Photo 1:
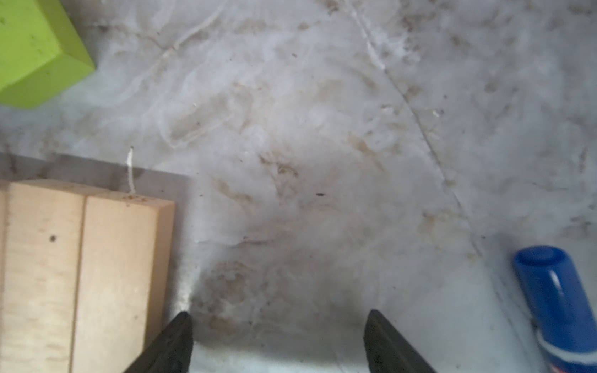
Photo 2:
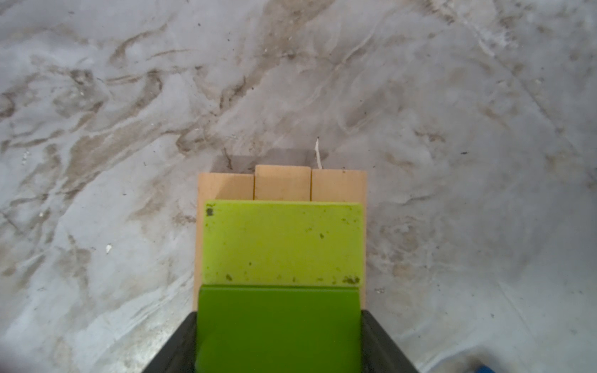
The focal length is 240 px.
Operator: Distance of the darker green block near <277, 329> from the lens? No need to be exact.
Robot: 9 centimetres.
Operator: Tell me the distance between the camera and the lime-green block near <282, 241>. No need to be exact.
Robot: 9 centimetres.
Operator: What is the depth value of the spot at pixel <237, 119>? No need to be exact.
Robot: 12 centimetres.
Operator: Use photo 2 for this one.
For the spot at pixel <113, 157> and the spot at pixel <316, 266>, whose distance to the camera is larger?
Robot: The spot at pixel <113, 157>.
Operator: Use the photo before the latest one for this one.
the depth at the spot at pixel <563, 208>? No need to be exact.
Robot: 11 centimetres.
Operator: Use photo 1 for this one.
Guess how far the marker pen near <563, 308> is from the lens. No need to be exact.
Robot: 9 centimetres.
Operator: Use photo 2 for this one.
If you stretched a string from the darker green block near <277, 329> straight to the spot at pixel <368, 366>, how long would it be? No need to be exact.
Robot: 3 centimetres.
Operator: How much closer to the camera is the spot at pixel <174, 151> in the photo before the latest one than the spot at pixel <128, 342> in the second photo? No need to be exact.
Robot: 2 centimetres.
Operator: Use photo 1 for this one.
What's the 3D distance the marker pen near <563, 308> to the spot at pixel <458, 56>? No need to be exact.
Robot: 9 centimetres.
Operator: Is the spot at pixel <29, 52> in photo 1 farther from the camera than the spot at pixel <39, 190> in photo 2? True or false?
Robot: False.
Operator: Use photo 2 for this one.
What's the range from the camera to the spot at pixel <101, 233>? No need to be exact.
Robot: 11 centimetres.
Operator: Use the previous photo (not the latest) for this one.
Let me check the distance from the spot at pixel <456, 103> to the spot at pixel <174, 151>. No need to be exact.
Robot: 11 centimetres.
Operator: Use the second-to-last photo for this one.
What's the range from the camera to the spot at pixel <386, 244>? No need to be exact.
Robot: 10 centimetres.
